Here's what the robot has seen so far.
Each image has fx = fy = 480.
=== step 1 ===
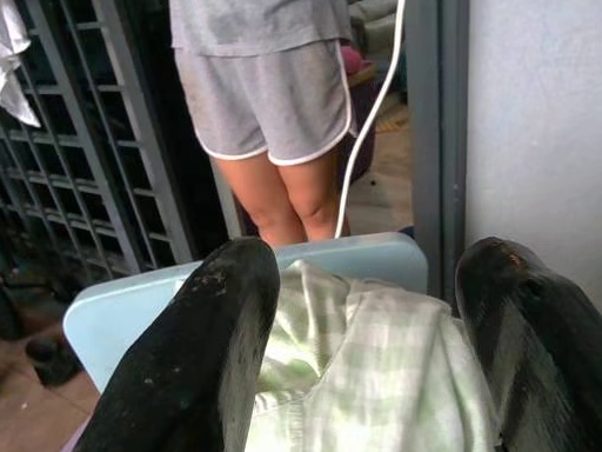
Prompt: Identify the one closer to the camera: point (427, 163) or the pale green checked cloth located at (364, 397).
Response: Depth-wise, of point (427, 163) and the pale green checked cloth located at (364, 397), the nearer is the pale green checked cloth located at (364, 397).

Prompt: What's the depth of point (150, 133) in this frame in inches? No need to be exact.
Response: From the viewpoint of this photo, point (150, 133) is 46 inches away.

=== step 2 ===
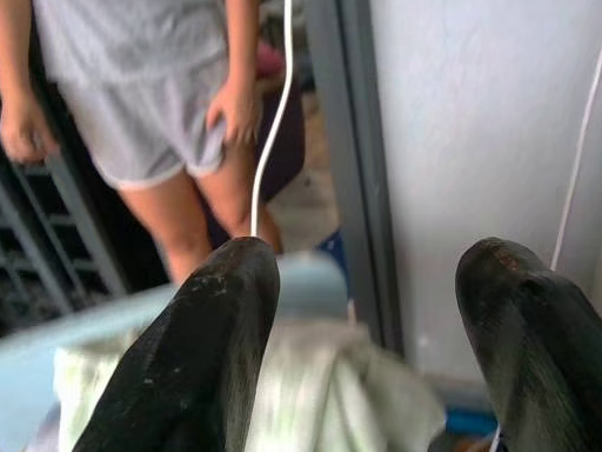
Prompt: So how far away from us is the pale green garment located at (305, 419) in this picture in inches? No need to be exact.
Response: The depth of the pale green garment located at (305, 419) is 10 inches.

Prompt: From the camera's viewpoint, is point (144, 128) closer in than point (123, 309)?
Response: no

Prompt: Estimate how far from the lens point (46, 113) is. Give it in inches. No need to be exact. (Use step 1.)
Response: The depth of point (46, 113) is 52 inches.

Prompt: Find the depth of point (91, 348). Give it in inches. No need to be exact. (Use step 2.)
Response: Looking through the camera, point (91, 348) is about 13 inches away.

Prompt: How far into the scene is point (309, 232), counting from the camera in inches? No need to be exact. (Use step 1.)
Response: The estimated depth of point (309, 232) from the camera is 44 inches.

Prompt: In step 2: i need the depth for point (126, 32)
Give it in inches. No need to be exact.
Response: Point (126, 32) appears at a camera distance of 31 inches.

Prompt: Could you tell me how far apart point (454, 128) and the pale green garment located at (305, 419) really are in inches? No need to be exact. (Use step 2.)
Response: The distance from point (454, 128) to the pale green garment located at (305, 419) is 23 inches.

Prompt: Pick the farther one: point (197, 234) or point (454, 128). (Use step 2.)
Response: Of the pair point (197, 234) and point (454, 128), the one farther out is point (197, 234).

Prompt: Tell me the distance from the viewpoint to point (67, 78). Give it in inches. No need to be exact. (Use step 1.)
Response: Seen from the camera, point (67, 78) lies at a depth of 46 inches.

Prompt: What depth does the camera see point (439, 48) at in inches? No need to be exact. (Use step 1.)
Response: The depth at point (439, 48) is 28 inches.

